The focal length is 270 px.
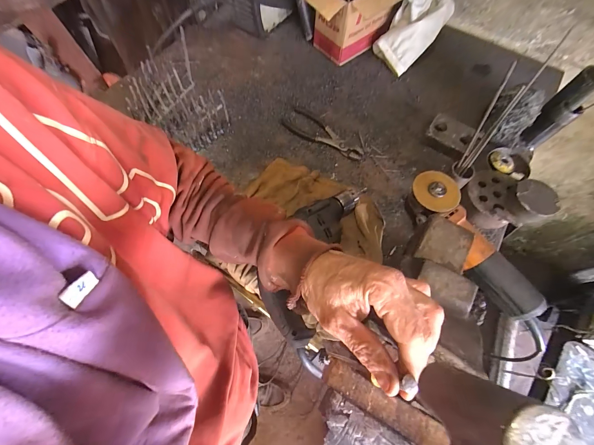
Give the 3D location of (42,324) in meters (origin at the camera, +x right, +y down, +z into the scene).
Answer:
(-0.119, 0.048, 0.124)

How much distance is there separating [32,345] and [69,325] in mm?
17

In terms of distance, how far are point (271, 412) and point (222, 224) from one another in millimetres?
1155

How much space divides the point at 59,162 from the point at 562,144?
47.20 inches

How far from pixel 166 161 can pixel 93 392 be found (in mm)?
218

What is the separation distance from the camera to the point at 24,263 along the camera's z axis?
0.125 meters

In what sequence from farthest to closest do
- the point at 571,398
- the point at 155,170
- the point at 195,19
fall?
1. the point at 571,398
2. the point at 195,19
3. the point at 155,170

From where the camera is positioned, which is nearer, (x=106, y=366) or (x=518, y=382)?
(x=106, y=366)

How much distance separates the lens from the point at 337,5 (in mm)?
557

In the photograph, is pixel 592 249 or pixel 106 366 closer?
pixel 106 366

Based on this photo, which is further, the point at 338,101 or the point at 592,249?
the point at 592,249

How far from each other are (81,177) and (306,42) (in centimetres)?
70.5

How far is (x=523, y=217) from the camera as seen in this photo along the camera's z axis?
18.31 inches

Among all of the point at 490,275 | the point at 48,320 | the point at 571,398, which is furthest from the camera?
the point at 571,398

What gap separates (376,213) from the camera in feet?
1.785

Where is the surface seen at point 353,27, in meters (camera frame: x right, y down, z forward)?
(0.132, -0.452, 0.613)

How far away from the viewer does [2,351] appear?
4.66 inches

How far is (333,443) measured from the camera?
0.227 metres

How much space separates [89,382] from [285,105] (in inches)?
24.84

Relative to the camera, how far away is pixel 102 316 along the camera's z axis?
0.488 feet

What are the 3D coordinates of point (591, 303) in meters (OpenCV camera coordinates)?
(1.219, 0.335, 1.098)

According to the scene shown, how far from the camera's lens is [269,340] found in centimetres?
122.3

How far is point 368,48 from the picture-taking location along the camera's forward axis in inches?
26.92
